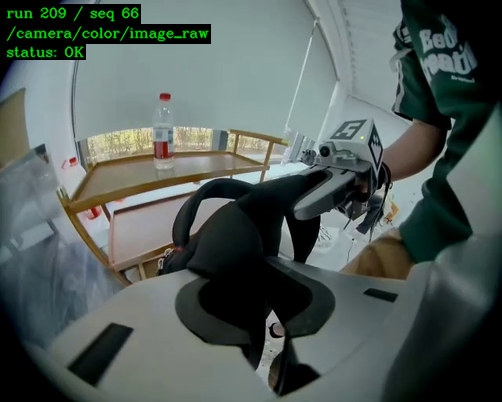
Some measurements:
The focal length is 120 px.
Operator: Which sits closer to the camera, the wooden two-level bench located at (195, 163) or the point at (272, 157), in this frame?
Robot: wooden two-level bench located at (195, 163)
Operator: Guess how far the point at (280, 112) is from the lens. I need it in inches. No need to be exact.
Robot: 45
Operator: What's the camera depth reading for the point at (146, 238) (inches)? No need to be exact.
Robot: 13
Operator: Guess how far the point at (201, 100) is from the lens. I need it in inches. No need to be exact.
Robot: 22
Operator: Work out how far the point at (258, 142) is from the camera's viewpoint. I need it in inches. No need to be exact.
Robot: 58
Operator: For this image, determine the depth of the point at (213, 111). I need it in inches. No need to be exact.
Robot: 26
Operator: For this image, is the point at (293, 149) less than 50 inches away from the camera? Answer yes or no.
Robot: No.
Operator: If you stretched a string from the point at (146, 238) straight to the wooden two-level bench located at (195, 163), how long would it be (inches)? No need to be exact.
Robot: 13
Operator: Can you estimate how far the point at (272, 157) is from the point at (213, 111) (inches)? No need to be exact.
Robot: 54
